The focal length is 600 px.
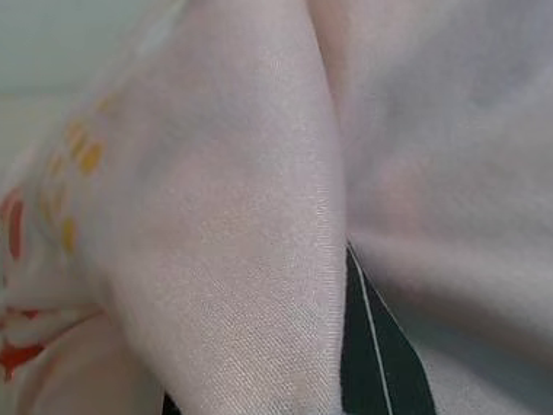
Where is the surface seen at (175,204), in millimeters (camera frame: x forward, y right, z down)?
(83, -14, 0)

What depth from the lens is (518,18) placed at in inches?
4.24

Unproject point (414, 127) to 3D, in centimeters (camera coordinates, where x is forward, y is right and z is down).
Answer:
(10.4, 2.3, -1.4)

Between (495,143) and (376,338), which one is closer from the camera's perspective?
(376,338)

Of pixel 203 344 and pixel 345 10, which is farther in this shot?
pixel 345 10

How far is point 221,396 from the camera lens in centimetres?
6.6

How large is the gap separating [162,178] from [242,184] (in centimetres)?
1.5

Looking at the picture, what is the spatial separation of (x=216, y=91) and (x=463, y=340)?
0.166ft

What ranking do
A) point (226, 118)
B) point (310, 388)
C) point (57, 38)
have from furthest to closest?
point (57, 38)
point (226, 118)
point (310, 388)

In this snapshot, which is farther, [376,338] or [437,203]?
[437,203]

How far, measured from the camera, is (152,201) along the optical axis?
0.086m

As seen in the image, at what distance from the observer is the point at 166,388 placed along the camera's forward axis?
71 millimetres

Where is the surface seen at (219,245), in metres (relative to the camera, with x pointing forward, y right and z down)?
(0.075, -0.007, 0.005)

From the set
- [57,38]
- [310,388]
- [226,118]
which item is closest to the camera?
[310,388]

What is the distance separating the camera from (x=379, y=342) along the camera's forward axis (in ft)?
0.256

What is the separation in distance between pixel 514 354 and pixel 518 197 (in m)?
0.025

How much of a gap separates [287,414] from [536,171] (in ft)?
0.197

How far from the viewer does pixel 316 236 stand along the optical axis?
0.075 meters

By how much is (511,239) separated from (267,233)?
0.041 metres

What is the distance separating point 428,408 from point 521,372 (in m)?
0.020

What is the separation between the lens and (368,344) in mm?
77

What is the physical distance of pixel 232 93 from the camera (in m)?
0.087

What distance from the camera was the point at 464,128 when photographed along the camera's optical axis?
0.340 ft
